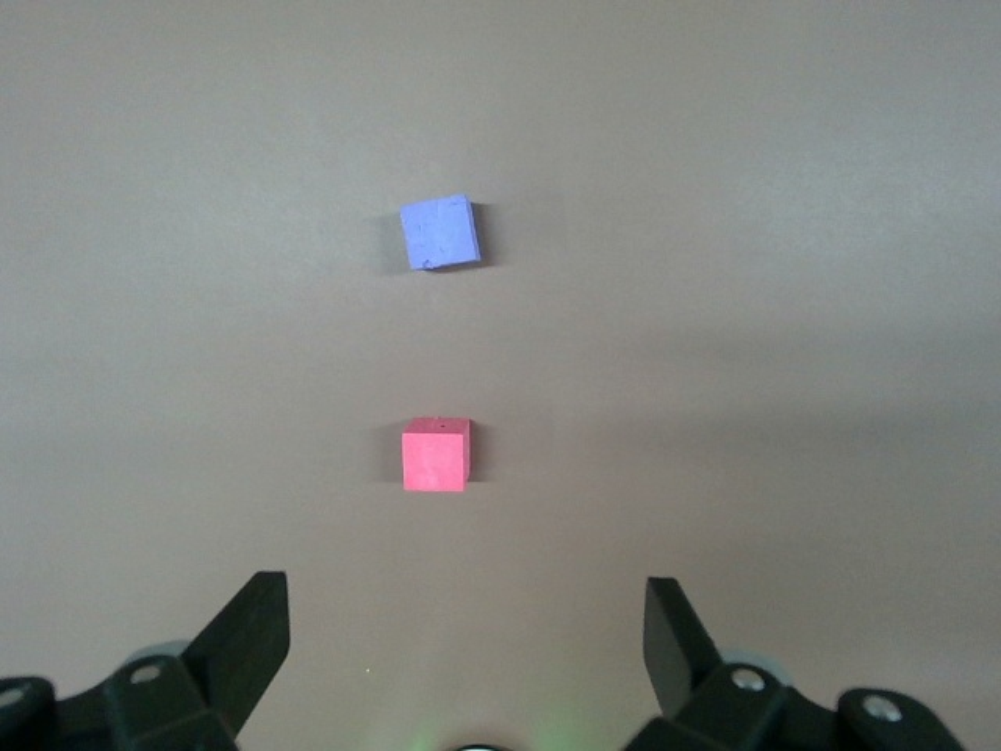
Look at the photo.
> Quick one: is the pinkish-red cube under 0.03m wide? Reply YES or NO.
NO
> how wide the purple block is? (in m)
0.063m
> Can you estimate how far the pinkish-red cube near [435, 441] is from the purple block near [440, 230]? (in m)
0.198m
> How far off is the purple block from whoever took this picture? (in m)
0.549m
